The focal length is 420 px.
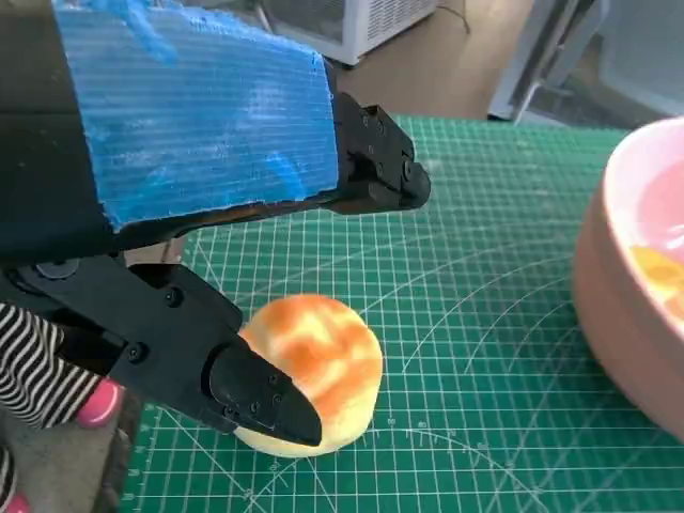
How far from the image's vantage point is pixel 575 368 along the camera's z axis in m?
0.24

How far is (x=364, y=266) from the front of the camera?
0.887 ft

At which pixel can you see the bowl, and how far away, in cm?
(631, 290), 16.9 cm

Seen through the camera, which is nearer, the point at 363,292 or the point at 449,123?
the point at 363,292

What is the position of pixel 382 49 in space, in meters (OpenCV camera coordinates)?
(0.157, -0.792, 1.577)

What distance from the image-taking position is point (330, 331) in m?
0.18

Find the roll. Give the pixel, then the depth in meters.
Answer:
(311, 369), 0.166 meters

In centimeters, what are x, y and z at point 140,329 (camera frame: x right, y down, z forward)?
(-3.6, 1.3, 7.5)

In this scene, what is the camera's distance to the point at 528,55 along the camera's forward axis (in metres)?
1.12

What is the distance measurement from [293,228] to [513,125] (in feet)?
0.76

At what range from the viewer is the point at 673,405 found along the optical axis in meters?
0.17

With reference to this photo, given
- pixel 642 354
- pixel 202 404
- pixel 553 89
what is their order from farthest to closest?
pixel 553 89
pixel 642 354
pixel 202 404

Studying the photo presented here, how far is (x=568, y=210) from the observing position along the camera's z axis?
31.8cm

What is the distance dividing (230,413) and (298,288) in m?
0.17

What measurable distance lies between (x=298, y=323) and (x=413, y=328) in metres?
0.09

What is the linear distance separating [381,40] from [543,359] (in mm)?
1540

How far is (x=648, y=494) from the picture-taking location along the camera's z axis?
204mm

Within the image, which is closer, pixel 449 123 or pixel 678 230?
pixel 678 230

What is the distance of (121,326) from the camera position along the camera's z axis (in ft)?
0.24
